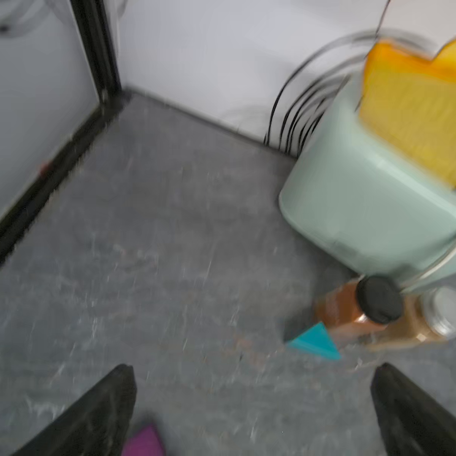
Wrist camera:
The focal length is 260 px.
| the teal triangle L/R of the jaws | right |
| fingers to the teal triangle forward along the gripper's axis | 136mm |
